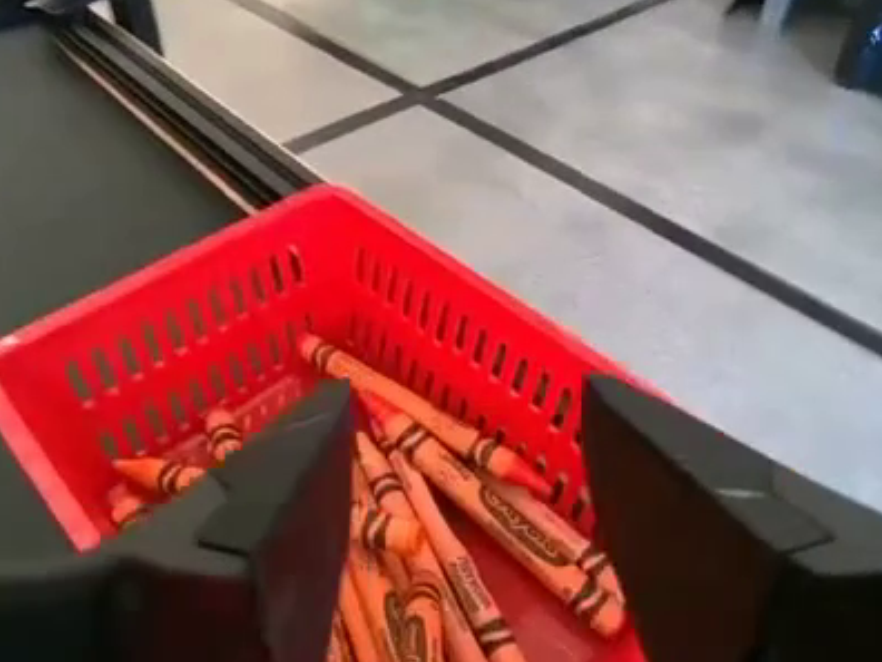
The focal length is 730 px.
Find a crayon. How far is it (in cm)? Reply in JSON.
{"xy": [479, 451], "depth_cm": 20.1}
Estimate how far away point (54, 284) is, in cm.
27.5
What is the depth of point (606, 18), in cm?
254.1
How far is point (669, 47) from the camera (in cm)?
239.9
